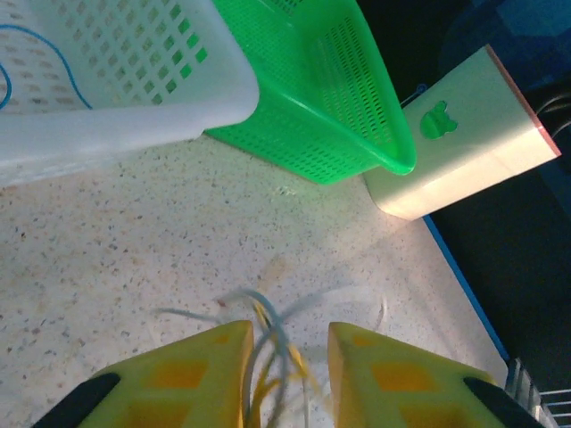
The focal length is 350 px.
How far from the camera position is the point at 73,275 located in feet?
0.611

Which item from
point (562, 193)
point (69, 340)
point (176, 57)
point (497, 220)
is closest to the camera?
point (69, 340)

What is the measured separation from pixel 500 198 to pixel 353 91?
310 millimetres

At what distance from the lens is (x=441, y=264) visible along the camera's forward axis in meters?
0.537

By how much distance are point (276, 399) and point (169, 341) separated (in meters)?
0.087

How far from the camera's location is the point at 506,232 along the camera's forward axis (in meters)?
0.556

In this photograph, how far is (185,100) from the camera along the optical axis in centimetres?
20.6

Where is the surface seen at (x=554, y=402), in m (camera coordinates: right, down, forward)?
(0.429, 0.302, 0.550)

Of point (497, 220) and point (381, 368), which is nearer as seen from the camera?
point (381, 368)

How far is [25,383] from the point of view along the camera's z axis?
0.505 ft

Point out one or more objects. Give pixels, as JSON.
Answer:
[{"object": "cables", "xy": [268, 312]}]

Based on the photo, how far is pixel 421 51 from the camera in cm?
59.4

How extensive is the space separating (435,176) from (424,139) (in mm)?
48

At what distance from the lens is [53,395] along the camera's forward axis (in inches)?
6.23

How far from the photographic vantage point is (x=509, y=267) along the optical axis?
560 mm

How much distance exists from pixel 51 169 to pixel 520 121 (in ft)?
1.344

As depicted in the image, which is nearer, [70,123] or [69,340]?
[70,123]

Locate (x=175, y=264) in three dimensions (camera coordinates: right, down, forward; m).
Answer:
(-0.073, 0.034, 0.231)
